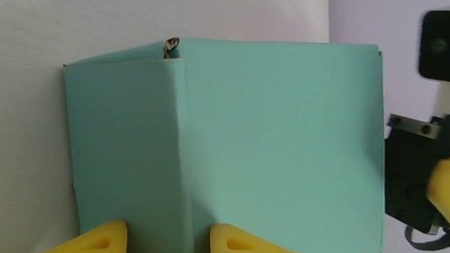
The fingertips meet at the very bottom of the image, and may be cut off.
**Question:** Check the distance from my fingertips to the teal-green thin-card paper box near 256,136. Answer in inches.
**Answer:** 1.5

